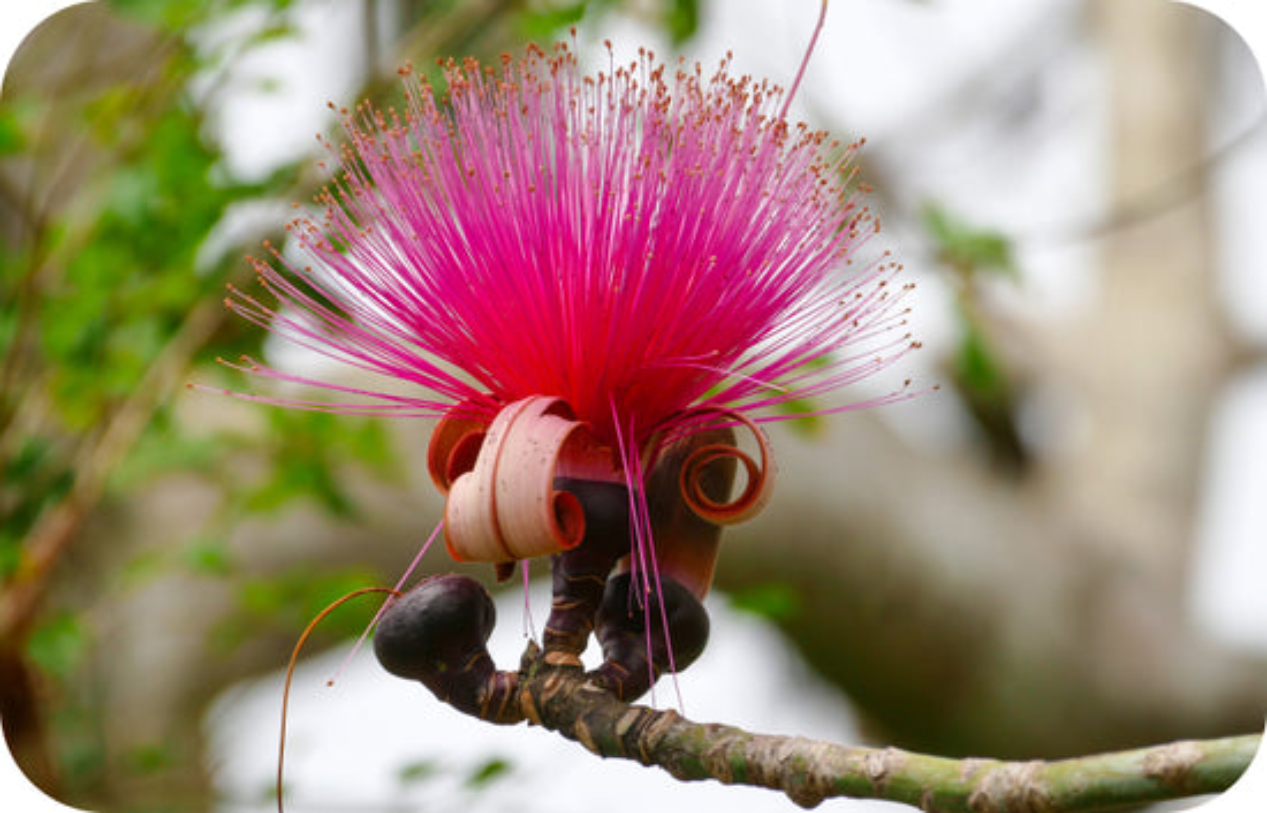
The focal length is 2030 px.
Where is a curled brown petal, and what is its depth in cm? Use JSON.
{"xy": [517, 487], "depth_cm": 32.2}
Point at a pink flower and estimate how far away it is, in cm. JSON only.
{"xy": [586, 259], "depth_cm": 34.6}
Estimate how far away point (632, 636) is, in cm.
34.8
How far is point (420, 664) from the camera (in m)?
0.341
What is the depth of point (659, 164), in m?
0.343
